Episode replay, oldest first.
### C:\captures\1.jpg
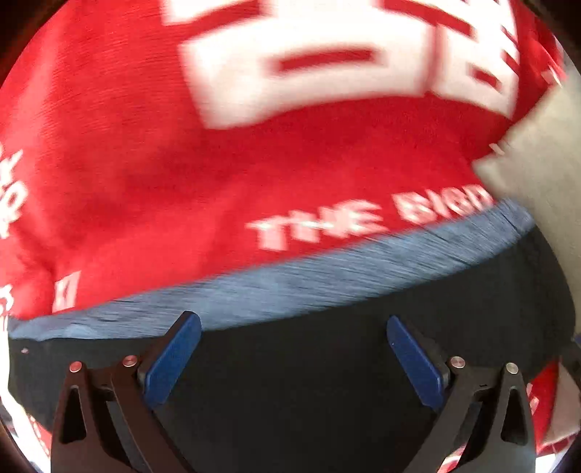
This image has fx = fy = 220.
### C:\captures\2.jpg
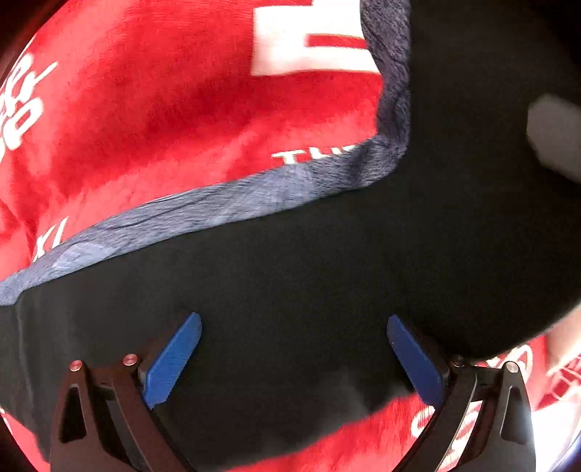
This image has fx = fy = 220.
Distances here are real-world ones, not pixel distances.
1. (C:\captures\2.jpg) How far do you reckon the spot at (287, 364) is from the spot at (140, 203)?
The actual distance between the spot at (287, 364) and the spot at (140, 203) is close to 173 millimeters.
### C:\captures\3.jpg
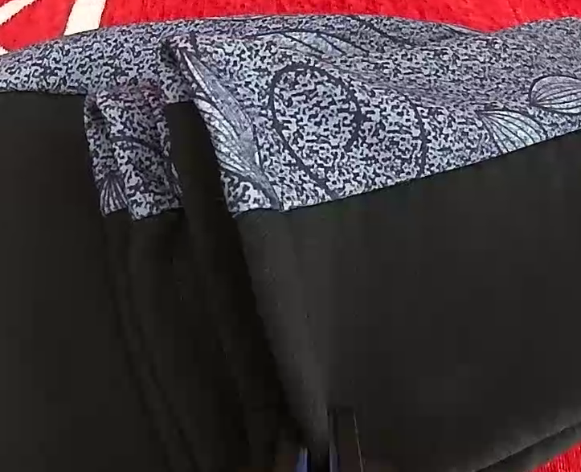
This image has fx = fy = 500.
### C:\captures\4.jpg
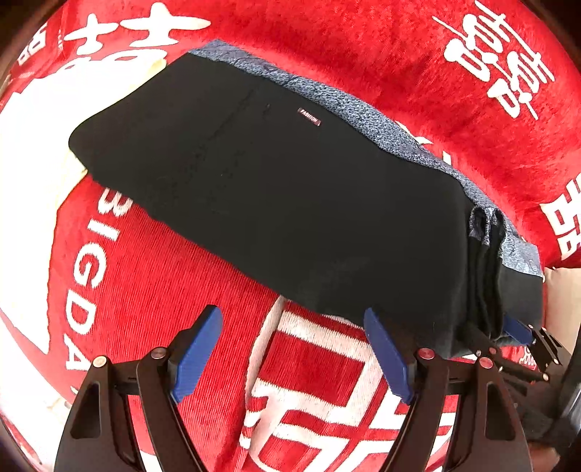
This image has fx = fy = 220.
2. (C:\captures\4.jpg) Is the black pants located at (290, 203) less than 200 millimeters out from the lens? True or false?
true
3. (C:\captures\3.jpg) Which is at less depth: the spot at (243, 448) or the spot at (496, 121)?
Of the spot at (243, 448) and the spot at (496, 121), the camera is closer to the spot at (243, 448).
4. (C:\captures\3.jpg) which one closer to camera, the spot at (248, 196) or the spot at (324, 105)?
Comparing how far the spot at (248, 196) and the spot at (324, 105) are from the camera, the nearer is the spot at (248, 196).
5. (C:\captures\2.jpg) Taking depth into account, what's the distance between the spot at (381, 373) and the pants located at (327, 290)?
distance from the spot at (381, 373) to the pants located at (327, 290) is roughly 65 millimeters
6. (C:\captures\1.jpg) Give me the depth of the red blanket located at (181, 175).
Along the camera's viewing axis, the red blanket located at (181, 175) is 158 millimeters out.
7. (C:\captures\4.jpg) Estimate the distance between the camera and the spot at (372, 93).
The camera sees the spot at (372, 93) at a depth of 230 millimeters.
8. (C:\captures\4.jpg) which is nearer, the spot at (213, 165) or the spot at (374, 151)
Of the spot at (213, 165) and the spot at (374, 151), the one in front from the camera's view is the spot at (213, 165).
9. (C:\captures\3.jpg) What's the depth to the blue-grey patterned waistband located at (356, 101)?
The estimated depth of the blue-grey patterned waistband located at (356, 101) from the camera is 147 millimeters.
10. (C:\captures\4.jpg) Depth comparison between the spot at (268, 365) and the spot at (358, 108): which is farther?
Out of the spot at (268, 365) and the spot at (358, 108), the one further from the camera is the spot at (358, 108).
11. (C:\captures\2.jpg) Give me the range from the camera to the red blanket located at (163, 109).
Measured from the camera, the red blanket located at (163, 109) is 147 millimeters away.
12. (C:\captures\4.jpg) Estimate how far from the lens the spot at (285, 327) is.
The camera is separated from the spot at (285, 327) by 153 millimeters.
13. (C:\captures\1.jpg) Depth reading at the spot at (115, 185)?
From where the picture was taken, the spot at (115, 185) is about 139 millimeters away.
